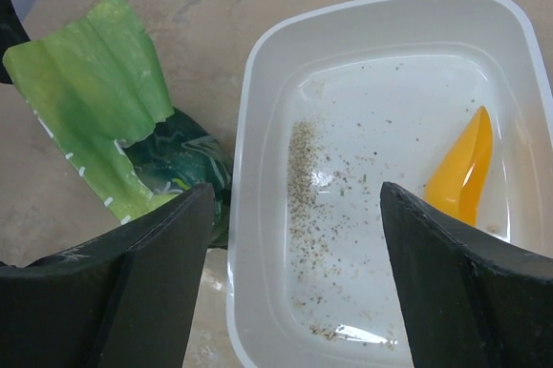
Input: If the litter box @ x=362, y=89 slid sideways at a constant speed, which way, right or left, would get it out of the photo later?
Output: left
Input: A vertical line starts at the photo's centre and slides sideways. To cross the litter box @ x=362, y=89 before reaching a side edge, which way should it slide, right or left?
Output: right
